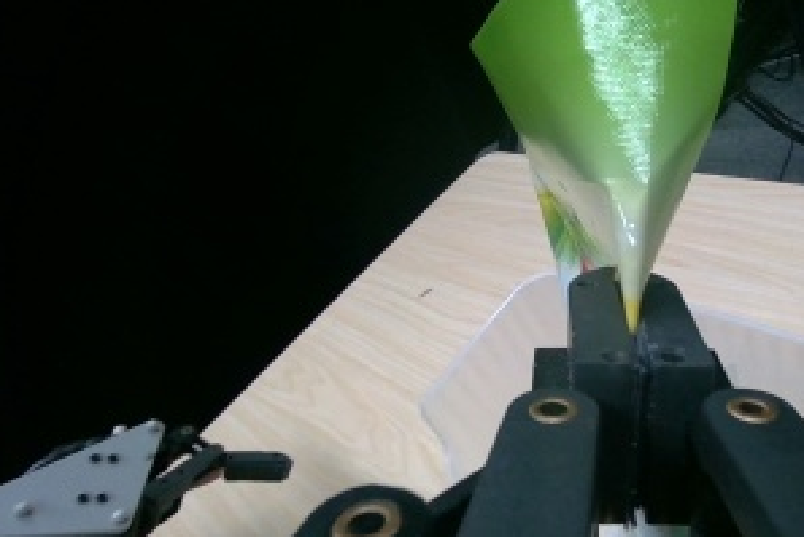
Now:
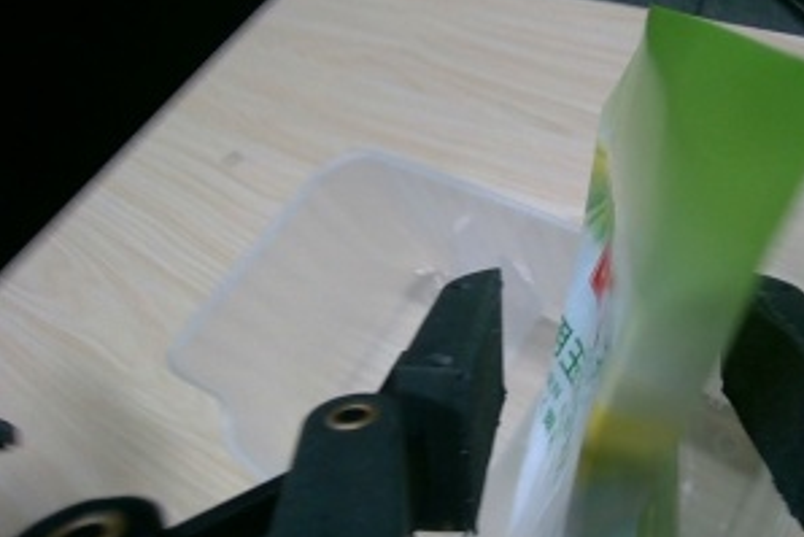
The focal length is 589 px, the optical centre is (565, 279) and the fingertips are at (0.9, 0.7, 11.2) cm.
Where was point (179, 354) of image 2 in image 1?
[428, 403]
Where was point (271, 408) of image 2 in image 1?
[474, 455]
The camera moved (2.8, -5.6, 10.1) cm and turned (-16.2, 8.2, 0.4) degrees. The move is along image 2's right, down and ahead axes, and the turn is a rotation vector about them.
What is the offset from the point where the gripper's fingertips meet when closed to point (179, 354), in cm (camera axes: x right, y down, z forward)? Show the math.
Same point in image 1: (428, 403)
Lens distortion: small
Without the rotation = (428, 403) rotated by (16.2, -8.2, -0.4) degrees = (339, 237)
Shift in x = 339 − 179 = 160 px
Pixels from centre = 339 − 565 = -226 px
Depth = (focal length × move right − pixels from centre × move ahead) ÷ shift = (589 × 2.8 − (-226) × 10.1) ÷ 160 = (1649.2 − (-2282.6)) ÷ 160 = 3931.8 ÷ 160 = 24.6 cm
Right of the camera ≈ -16.3 cm
Down from the camera ≈ 3.2 cm
From the fingertips = (right, down, depth) − fingertips = (-16.3, 3.2, 24.6) − (0.9, 0.7, 11.2) = (-17.2, 2.5, 13.4) cm
Would the fingertips close on that exact spot? no
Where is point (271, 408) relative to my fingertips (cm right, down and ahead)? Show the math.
Same point in image 1: (474, 455)
Lens distortion: small
Without the rotation = (474, 455) rotated by (16.2, -8.2, -0.4) degrees = (391, 287)
Shift in y = 287 − 408 = -121 px
Pixels from centre = 287 − 279 = 8 px
Depth = (focal length × move down − pixels from centre × move ahead) ÷ shift = (589 × (-5.6) − 8 × 10.1) ÷ (-121) = (-3298.4 − 80.8) ÷ (-121) = -3379.2 ÷ (-121) = 27.9 cm
Right of the camera ≈ -14.1 cm
Down from the camera ≈ 6.2 cm
From the fingertips = (right, down, depth) − fingertips = (-14.1, 6.2, 27.9) − (0.9, 0.7, 11.2) = (-15.0, 5.5, 16.7) cm
Would the fingertips close on that exact spot? no
